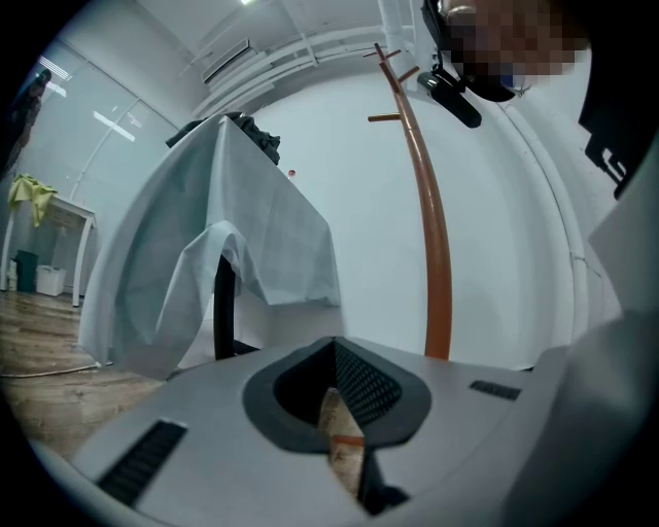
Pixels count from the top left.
Q: Please tell me the depth of the pole at (432, 236) as seen from the camera. [m] A rough figure will do. Return JSON.
A: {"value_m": 0.19}
Q: How far away from the viewer does point (318, 182) sit? [m] A rough figure will do. Return JSON.
A: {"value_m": 0.81}
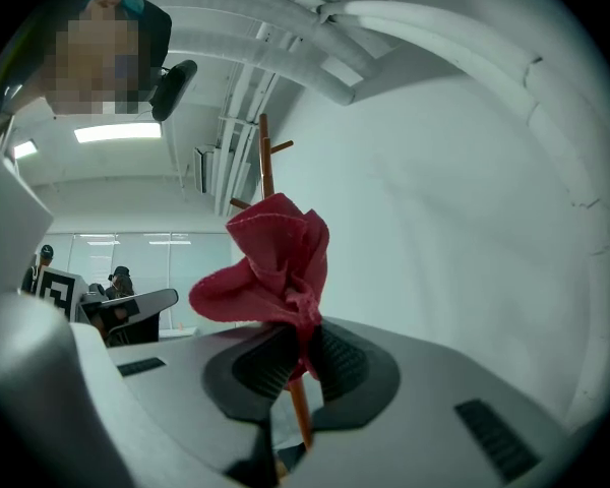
Q: Please tell me the depth of the pole at (265, 161) as seen from the camera. [m] A rough figure will do. Return JSON.
A: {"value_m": 0.34}
Q: How far away from the viewer does the cloth at (268, 268) sit? [m] A rough figure will do. Return JSON.
A: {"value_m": 0.10}
